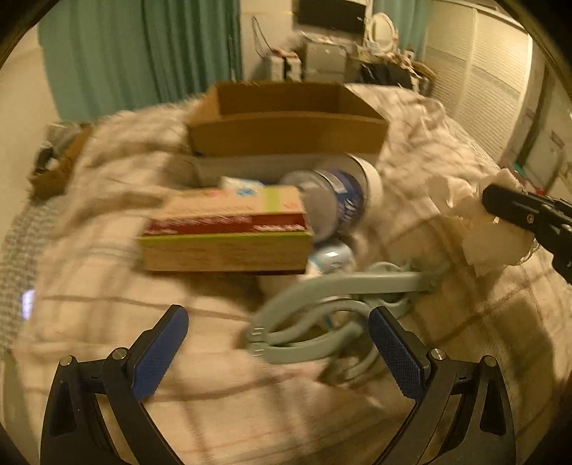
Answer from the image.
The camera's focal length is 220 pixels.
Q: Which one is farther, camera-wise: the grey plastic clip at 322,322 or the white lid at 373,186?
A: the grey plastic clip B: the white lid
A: B: the white lid
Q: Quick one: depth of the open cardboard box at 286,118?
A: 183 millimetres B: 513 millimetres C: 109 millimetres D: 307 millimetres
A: A: 183 millimetres
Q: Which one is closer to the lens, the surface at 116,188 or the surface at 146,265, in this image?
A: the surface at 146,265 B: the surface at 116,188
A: A: the surface at 146,265
